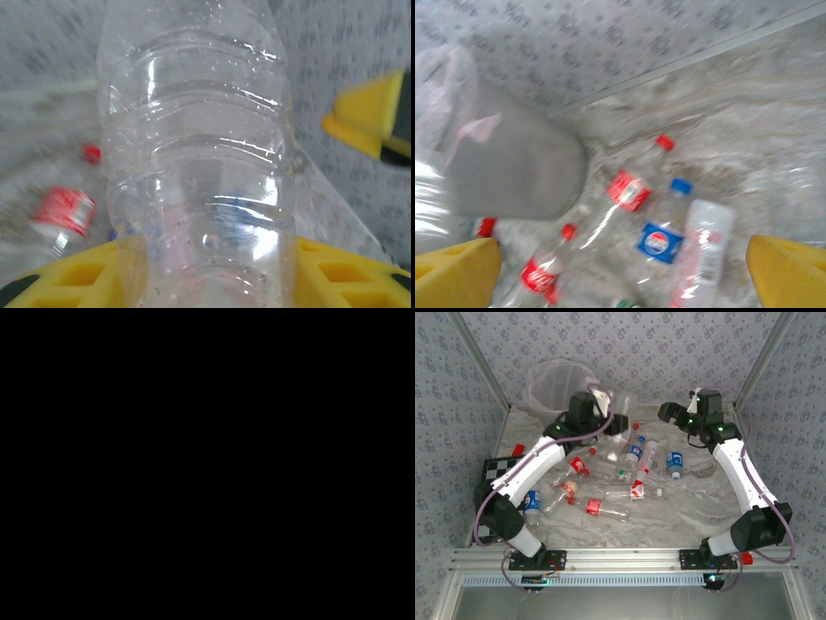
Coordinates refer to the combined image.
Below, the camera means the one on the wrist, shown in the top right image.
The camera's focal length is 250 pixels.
- fingertip approach offset of the grey bin @ (511, 160): 10.6 inches.
- required lateral move for the grey bin @ (511, 160): Left.
